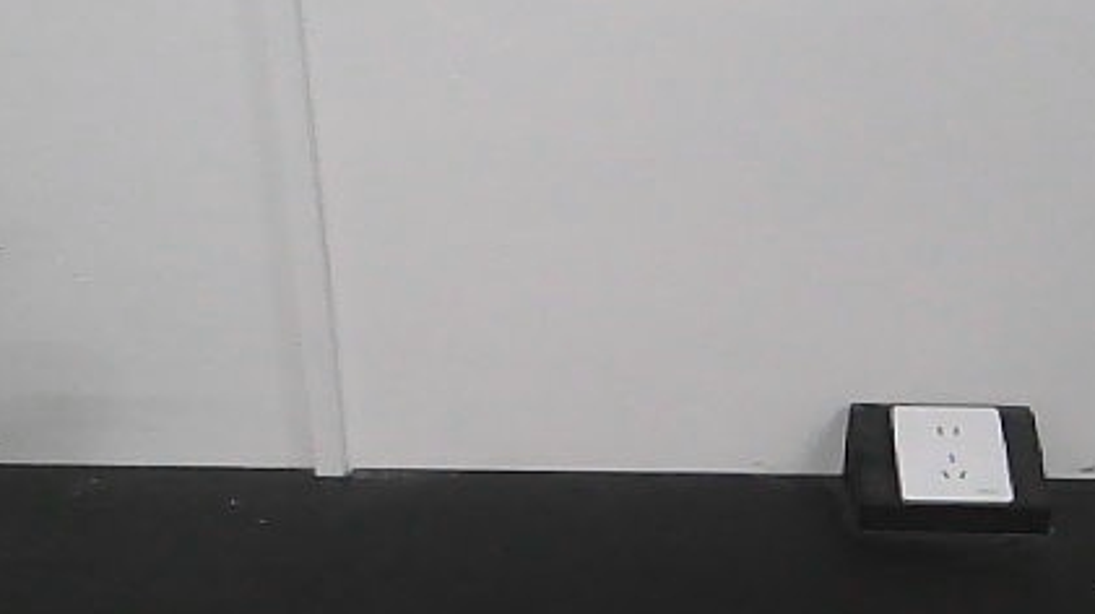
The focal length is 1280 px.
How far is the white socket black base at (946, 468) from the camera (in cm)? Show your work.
Actual size ≈ 10.4 cm
Edge pixels: (946, 404), (946, 532)
Apparent size = 532 - 404 = 128 px
Depth = focal length * actual size / apparent size = 1280 * 10.4 / 128 = 104.0 cm
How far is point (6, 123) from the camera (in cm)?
98.5
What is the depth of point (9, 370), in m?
1.08
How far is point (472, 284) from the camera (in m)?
1.02
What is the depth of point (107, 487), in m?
1.08
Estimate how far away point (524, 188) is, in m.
0.99
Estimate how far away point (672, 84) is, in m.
0.94
